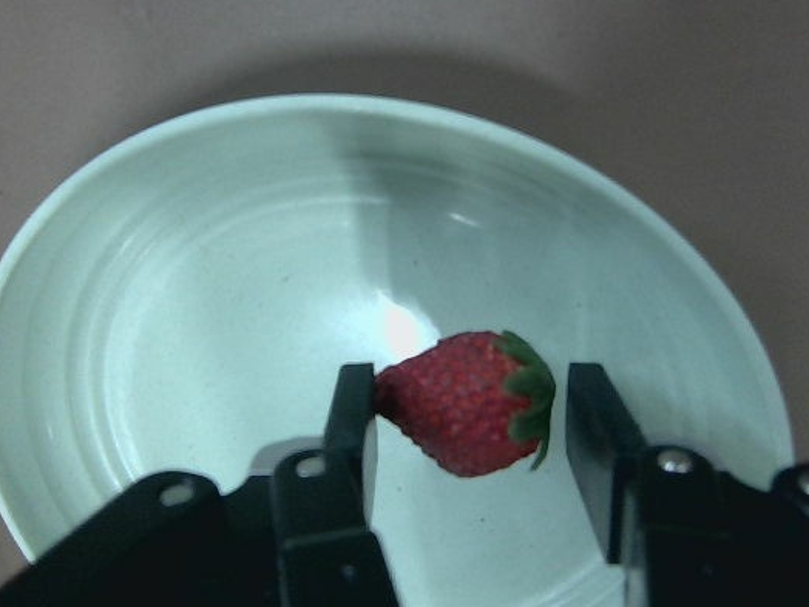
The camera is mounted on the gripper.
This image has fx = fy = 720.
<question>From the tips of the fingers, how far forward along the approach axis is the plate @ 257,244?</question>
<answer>2.0 centimeters</answer>
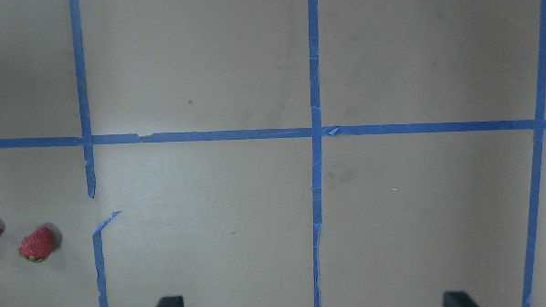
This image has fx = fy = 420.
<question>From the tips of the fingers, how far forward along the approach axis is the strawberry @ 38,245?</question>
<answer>27.4 centimeters</answer>
